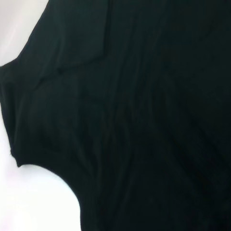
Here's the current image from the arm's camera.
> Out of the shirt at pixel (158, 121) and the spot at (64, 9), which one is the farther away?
spot at (64, 9)
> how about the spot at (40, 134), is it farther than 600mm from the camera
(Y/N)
N.
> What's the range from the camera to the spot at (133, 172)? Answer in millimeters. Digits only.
272
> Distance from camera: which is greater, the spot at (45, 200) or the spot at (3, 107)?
spot at (3, 107)
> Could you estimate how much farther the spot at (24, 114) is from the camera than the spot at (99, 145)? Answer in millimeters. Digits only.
126
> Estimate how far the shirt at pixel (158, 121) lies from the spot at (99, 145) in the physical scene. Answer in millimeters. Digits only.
77
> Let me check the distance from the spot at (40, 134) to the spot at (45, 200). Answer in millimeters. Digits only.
92
